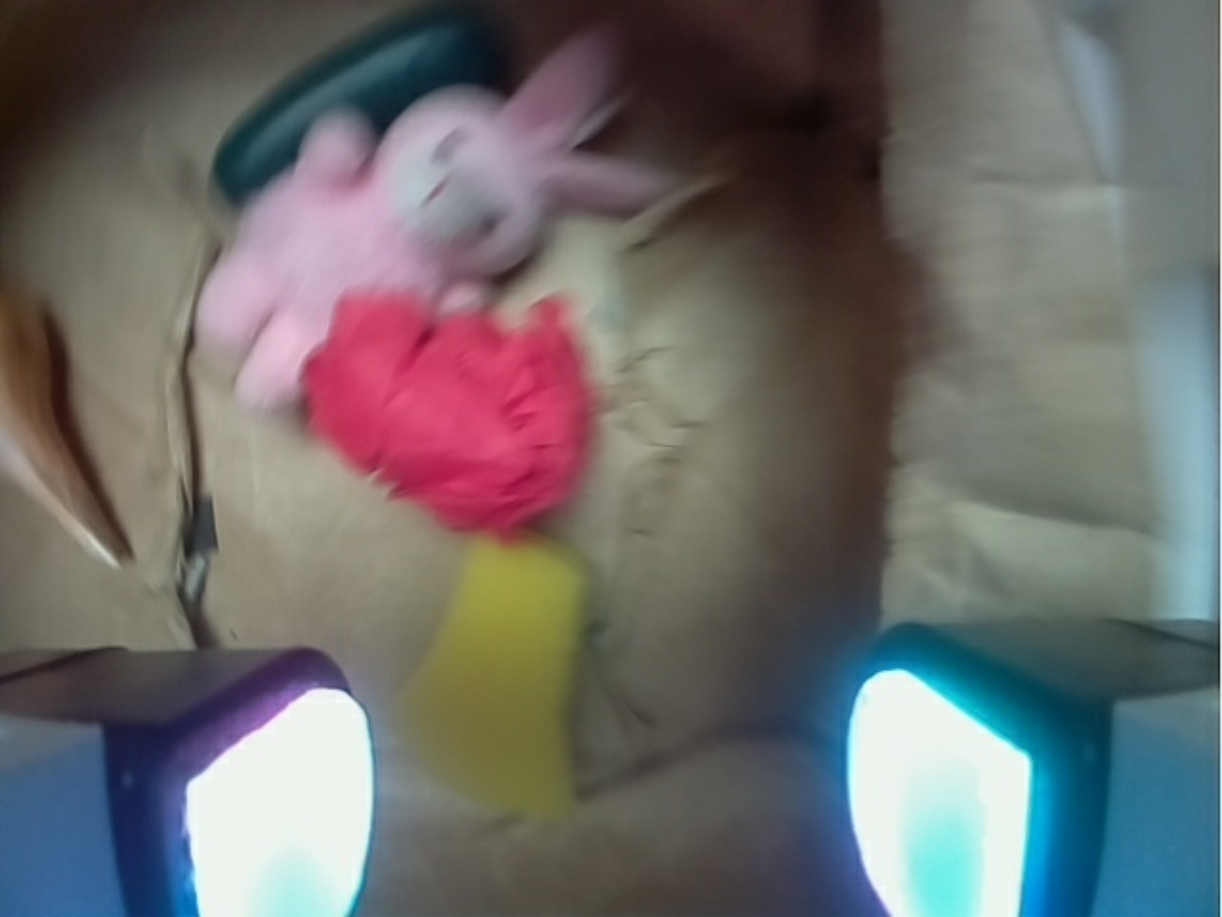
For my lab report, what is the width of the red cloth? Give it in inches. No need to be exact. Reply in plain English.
Around 2 in, I'd say.
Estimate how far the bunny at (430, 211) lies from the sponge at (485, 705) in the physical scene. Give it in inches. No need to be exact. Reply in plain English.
Somewhere around 4 in.
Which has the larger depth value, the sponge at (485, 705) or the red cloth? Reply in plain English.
The sponge is farther.
